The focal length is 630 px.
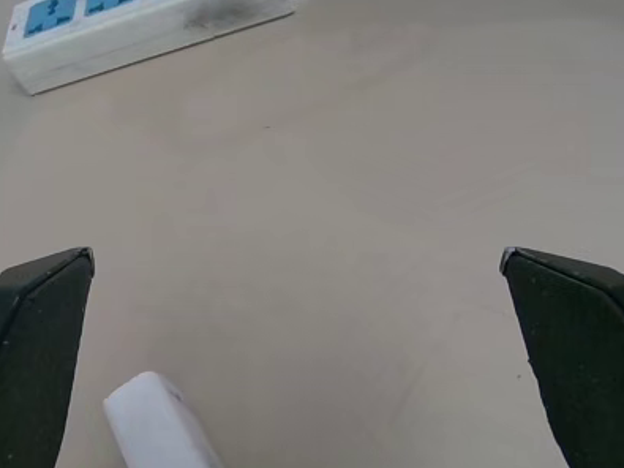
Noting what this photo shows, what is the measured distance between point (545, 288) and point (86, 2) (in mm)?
328

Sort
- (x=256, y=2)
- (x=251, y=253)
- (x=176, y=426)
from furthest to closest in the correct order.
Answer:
(x=256, y=2), (x=251, y=253), (x=176, y=426)

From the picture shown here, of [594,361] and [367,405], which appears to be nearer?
[594,361]

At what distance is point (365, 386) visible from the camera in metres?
0.219

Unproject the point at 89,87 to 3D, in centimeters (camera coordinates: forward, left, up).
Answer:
(33.9, 12.6, 8.3)

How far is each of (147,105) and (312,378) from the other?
0.583 feet

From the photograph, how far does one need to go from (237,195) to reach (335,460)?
0.404 feet

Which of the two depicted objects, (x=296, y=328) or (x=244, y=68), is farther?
(x=244, y=68)

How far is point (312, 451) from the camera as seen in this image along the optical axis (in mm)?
209

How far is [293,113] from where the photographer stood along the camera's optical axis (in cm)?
29.7

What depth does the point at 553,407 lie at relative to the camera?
0.311ft

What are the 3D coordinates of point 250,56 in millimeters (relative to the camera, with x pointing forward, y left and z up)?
(323, 33, 93)

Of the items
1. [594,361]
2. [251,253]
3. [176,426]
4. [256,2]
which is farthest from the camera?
[256,2]

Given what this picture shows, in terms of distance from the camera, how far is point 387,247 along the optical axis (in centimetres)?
24.8

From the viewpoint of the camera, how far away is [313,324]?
0.235 meters

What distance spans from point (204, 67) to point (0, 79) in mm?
139

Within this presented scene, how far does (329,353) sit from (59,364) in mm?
154

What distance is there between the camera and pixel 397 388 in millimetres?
216

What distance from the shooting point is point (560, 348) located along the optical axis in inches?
3.62

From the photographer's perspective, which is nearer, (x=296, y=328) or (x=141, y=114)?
(x=296, y=328)

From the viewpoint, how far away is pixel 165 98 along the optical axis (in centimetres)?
32.1

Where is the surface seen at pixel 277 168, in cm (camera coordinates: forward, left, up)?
(28.2, 1.6, 3.0)

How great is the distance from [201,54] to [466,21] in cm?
13.5
